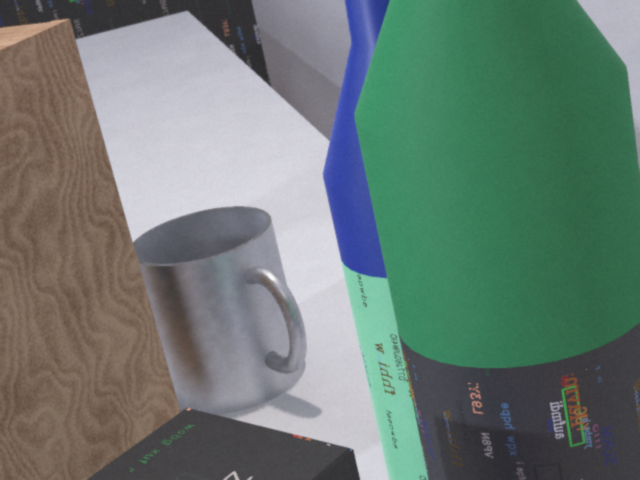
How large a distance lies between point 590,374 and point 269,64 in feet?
5.629

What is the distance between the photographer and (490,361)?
393 mm

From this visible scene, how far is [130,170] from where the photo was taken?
1.243 metres

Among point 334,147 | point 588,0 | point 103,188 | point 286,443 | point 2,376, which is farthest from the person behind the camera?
point 588,0

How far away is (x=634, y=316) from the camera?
0.398m

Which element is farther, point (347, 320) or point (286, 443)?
point (347, 320)

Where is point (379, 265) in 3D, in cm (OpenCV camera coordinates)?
(2.3, 1.0, 48.7)

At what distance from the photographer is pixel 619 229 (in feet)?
1.266

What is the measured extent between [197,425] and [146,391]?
12.26 inches

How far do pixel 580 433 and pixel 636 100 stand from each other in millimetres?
424

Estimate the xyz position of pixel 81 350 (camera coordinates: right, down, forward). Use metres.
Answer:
(-0.120, 0.056, 0.630)

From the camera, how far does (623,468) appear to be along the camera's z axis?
0.409 meters

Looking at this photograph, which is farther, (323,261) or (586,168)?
(323,261)

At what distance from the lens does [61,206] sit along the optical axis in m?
0.617

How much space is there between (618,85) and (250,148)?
865 millimetres

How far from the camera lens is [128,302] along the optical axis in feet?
2.176

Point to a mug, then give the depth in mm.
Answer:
(223,308), 709 mm

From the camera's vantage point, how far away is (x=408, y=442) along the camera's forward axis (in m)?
0.519
